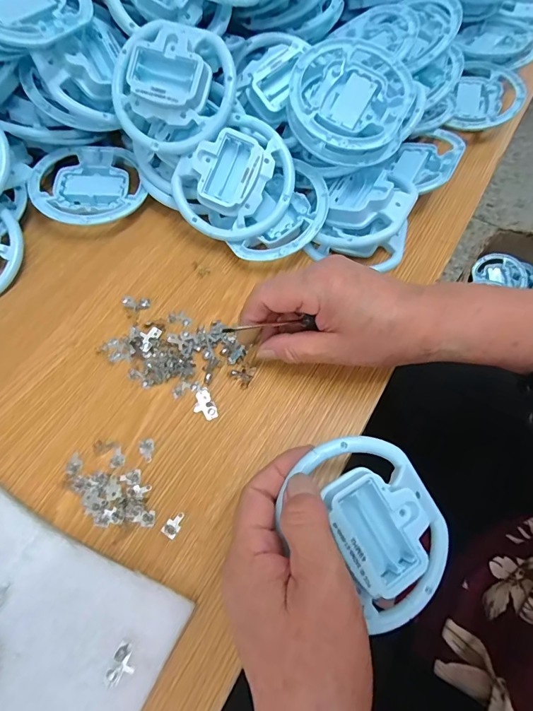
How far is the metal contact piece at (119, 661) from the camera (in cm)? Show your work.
Edges: (129, 642), (111, 686)
Physical span ≈ 2.6 cm
Apparent span = √((129 − 111)² + (686 − 642)²) = 48 px
Focal length ≈ 400 px
Depth = focal length × physical span / apparent span = 400 × 2.6 / 48 = 21.7 cm
